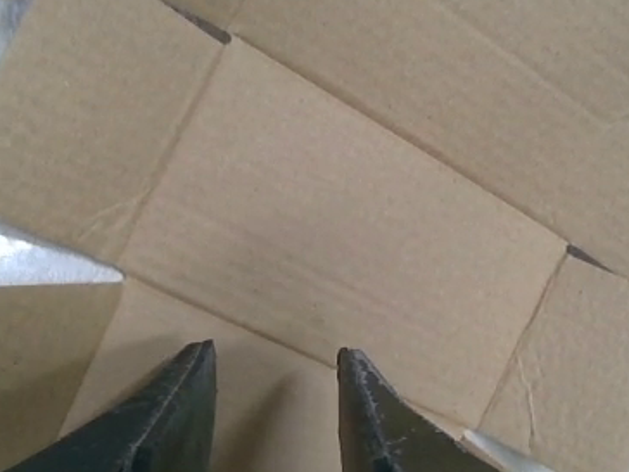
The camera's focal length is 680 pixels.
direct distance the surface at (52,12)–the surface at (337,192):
7.3 cm
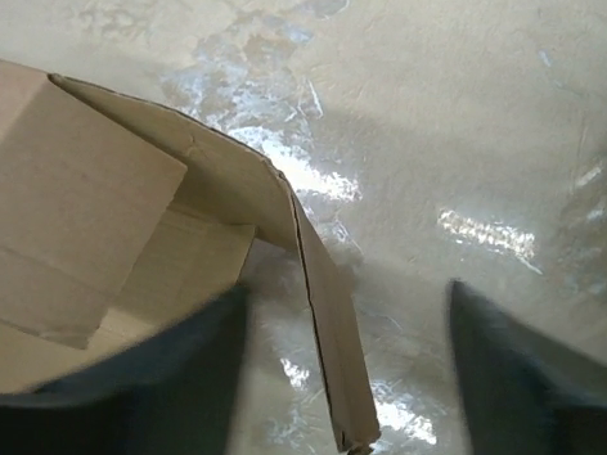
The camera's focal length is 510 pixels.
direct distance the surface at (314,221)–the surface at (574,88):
13.9 cm
